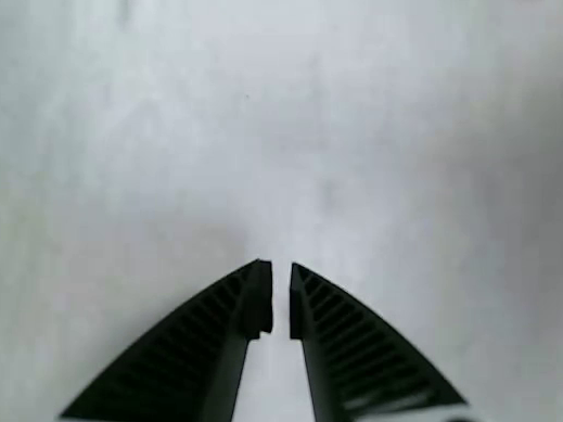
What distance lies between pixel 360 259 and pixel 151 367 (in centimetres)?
11.3

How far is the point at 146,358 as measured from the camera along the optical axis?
9.7 centimetres

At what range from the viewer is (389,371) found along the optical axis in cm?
9.5

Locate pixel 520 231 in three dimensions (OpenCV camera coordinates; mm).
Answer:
(97, 8, 198)

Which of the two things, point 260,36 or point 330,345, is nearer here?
point 330,345

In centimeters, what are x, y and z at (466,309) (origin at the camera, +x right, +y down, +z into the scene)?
(7.5, 4.0, 19.7)

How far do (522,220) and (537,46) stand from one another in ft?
0.244

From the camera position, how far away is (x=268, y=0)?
0.193m

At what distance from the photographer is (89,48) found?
184mm

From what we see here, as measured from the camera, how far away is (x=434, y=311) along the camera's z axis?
197mm

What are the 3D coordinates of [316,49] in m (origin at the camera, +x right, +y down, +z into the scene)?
(0.014, -0.064, 0.192)

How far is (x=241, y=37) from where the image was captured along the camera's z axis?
0.189 m

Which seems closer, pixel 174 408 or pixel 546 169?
pixel 174 408

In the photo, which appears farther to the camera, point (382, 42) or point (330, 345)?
point (382, 42)

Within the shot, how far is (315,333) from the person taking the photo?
0.351 feet

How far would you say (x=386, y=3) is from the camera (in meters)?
0.198

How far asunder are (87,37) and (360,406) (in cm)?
16.3

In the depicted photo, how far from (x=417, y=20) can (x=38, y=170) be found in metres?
0.159

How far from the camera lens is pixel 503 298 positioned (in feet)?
0.645

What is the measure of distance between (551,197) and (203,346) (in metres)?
0.164

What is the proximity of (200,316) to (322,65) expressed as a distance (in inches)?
4.74
